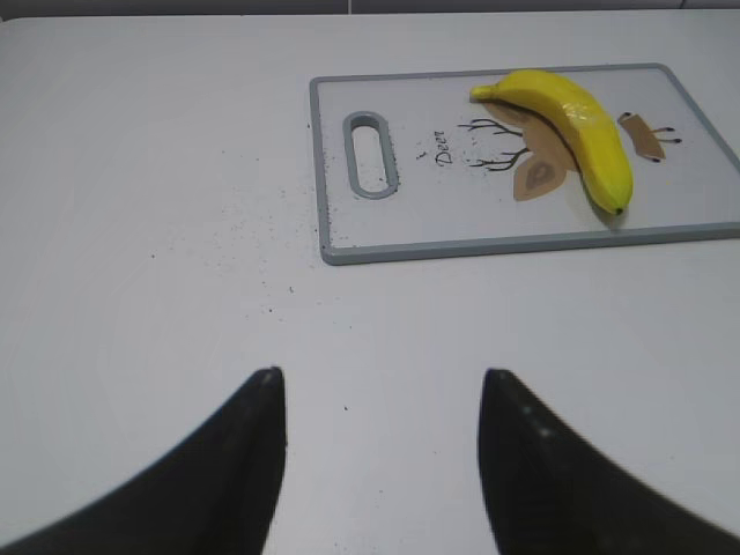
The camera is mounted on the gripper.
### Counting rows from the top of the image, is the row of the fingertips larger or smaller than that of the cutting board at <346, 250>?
Larger.

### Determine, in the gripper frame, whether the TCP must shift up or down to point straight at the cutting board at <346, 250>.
Down.

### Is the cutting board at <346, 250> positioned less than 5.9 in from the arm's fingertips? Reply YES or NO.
NO.

